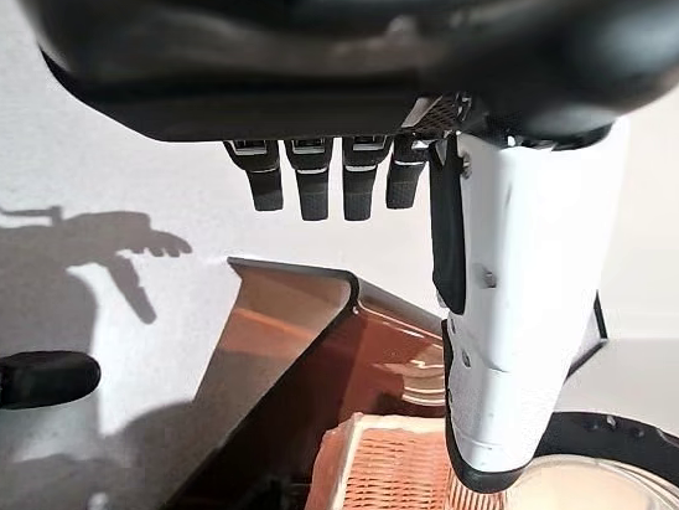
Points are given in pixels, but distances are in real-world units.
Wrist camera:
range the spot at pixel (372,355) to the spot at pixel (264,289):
30 centimeters
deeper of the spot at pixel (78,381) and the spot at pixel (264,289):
the spot at pixel (264,289)
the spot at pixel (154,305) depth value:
56 centimeters
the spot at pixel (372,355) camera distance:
42 centimeters
